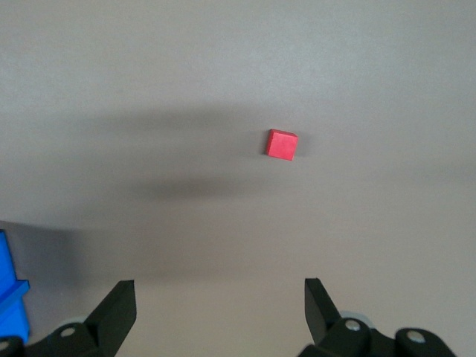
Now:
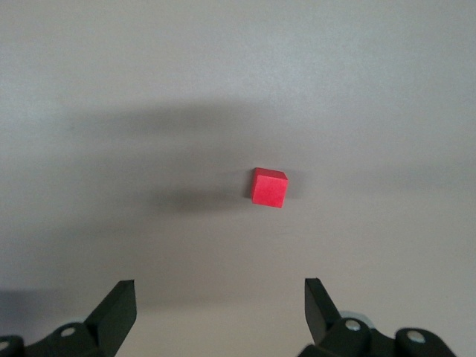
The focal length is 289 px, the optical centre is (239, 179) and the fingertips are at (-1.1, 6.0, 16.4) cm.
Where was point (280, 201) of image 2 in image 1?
[290, 155]
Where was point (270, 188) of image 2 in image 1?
[282, 143]
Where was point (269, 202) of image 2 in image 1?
[282, 155]
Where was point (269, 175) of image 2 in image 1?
[282, 133]
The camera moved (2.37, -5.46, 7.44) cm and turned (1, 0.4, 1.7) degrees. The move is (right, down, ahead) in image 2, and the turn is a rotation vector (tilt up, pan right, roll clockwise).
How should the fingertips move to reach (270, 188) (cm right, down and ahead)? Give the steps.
Match in image 1: (282, 143)
Lens distortion: small
With the camera's turn undone = (282, 143) rotated by (-1, -0.4, -1.7) degrees = (279, 147)
Disparity in y = 147 - 188 = -41 px
Pixels from centre = 147 - 179 = -32 px
Depth = (focal length * move down - pixels from centre * move ahead) / disparity = (289 * (-5.46) - (-32) * 7.44) / (-41) = (-1577.94 - (-238.08)) / (-41) = -1339.86 / (-41) = 32.7 cm
Right of the camera ~ 3.4 cm
Down from the camera ~ 0.9 cm
From the fingertips = (right, down, depth) - fingertips = (3.4, 0.9, 32.7) - (-1.1, 6.0, 16.4) = (4.5, -5.1, 16.3) cm
Between the fingers? no
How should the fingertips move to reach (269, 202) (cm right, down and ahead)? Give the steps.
Match in image 1: (282, 155)
Lens distortion: small
With the camera's turn undone = (282, 155) rotated by (-1, -0.4, -1.7) degrees = (279, 159)
Disparity in y = 159 - 202 = -43 px
Pixels from centre = 159 - 179 = -20 px
Depth = (focal length * move down - pixels from centre * move ahead) / disparity = (289 * (-5.46) - (-20) * 7.44) / (-43) = (-1577.94 - (-148.8)) / (-43) = -1429.14 / (-43) = 33.2 cm
Right of the camera = (x - centre x) * depth / focal length = (269 - 239) * 33.2 / 289 = 3.4 cm
Down from the camera = (y - centre y) * depth / focal length = (202 - 179) * 33.2 / 289 = 2.6 cm
From the fingertips = (right, down, depth) - fingertips = (3.4, 2.6, 33.2) - (-1.1, 6.0, 16.4) = (4.5, -3.4, 16.8) cm
Between the fingers? no
